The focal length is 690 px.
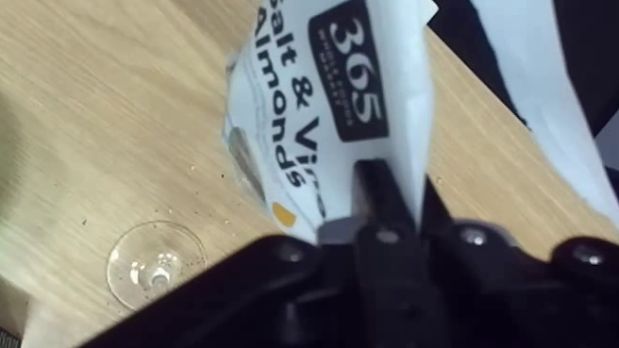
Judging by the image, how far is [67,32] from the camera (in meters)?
0.485

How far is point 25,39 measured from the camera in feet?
1.569

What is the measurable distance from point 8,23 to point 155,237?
19.6 cm

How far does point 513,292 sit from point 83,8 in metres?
0.446

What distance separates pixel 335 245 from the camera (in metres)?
0.134

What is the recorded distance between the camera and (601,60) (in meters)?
1.471

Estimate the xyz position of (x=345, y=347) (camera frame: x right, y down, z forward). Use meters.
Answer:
(0.006, 0.031, 0.127)

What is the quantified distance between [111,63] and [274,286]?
42.5 centimetres

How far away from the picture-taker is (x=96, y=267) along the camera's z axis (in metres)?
0.541

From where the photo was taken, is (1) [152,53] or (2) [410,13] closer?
(2) [410,13]

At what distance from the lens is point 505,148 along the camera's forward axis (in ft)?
2.038

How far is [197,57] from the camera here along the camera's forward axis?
1.698 ft

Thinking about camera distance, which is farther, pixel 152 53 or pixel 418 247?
pixel 152 53

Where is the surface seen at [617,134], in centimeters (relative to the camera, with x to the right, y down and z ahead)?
(60.4, -8.0, 139.9)

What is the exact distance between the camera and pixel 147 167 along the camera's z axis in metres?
0.531

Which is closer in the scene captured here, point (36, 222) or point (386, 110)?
point (386, 110)

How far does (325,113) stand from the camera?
0.587 ft

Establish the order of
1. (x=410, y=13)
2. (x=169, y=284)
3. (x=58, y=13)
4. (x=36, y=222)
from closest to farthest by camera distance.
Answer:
(x=410, y=13) < (x=58, y=13) < (x=36, y=222) < (x=169, y=284)

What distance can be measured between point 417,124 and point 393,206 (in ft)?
0.066

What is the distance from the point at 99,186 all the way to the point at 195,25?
0.143m

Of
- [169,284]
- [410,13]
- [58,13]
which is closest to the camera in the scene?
[410,13]

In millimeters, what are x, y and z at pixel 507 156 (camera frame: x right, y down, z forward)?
(174, -17, 624)

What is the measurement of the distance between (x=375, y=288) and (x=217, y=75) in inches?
17.27
